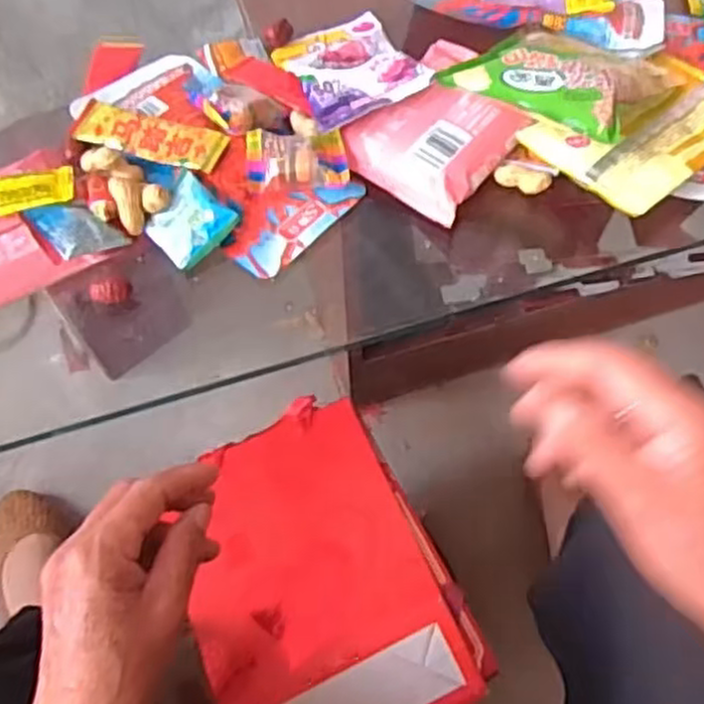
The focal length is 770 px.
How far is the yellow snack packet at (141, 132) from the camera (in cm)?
51.4
